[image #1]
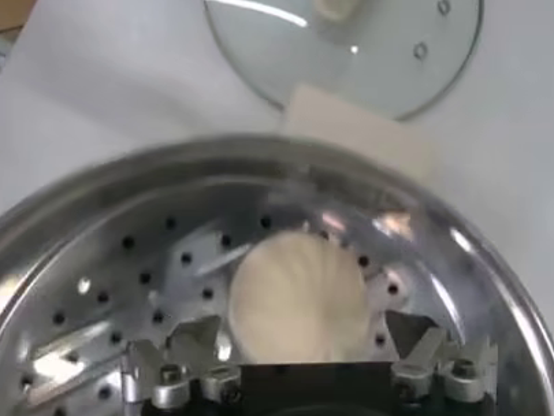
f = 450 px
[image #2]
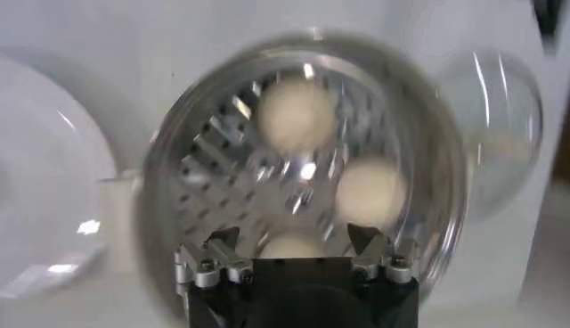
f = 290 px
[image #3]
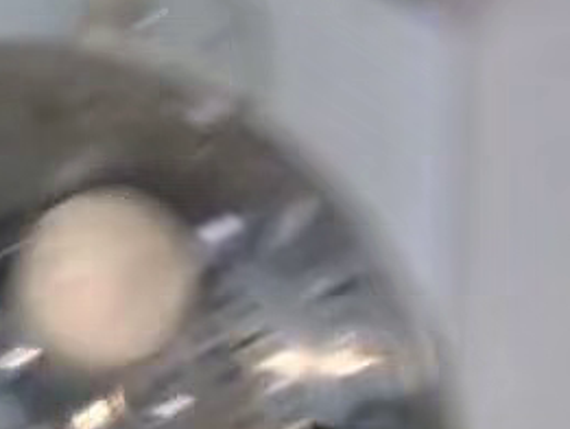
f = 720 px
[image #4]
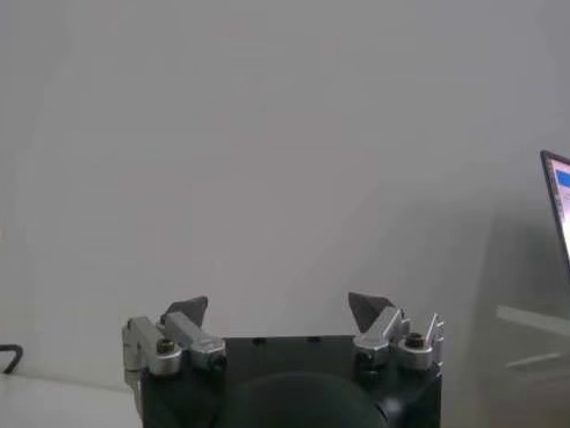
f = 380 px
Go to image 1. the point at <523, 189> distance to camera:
44.2 cm
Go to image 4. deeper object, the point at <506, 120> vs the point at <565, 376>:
the point at <506, 120>
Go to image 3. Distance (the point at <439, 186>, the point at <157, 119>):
39.7 cm
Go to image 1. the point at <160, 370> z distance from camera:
15.4 cm
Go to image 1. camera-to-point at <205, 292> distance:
27.8 cm
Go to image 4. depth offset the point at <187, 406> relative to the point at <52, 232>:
-34.8 cm
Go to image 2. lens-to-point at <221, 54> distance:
40.7 cm
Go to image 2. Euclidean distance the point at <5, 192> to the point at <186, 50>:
30.1 cm
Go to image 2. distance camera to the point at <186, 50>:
39.6 cm
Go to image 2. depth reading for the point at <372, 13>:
44.2 cm
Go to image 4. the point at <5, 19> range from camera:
47.3 cm
